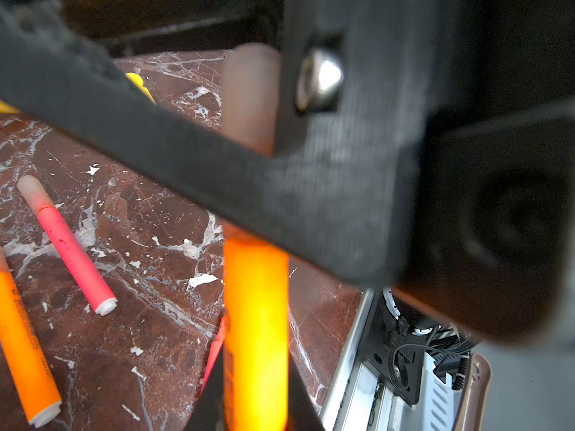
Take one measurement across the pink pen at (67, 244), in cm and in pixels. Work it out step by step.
True size ~ 13.9 cm
Endpoints: (24, 175), (109, 312)
Size in the image = sqrt((109 - 24)**2 + (312 - 175)**2) = 161 px
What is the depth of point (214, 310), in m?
0.226
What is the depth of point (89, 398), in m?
0.163
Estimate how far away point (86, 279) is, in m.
0.188
